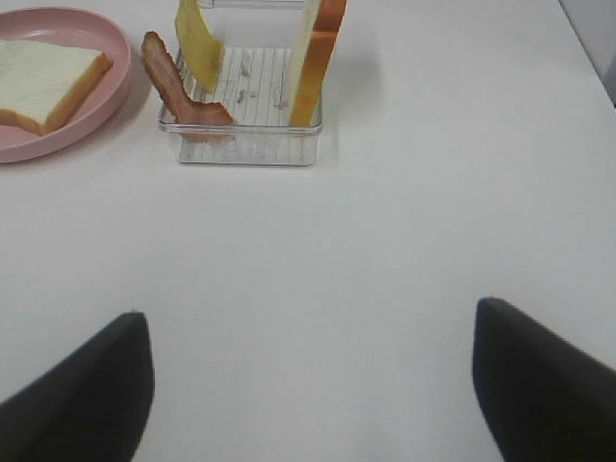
distance camera the spot at [310, 346]
Use a full sentence.
=> Relative to the camera, the spot at [310, 346] sits at a depth of 37.3 cm.
In this picture, how far from the camera is the spot at [541, 374]? Use a full sentence.
=> The spot at [541, 374] has a depth from the camera of 9.3 cm.
how far is the spot at [481, 177] from the spot at [310, 346] in real life
Use a full sentence.
=> The direct distance between the spot at [310, 346] and the spot at [481, 177] works out to 21.2 cm.
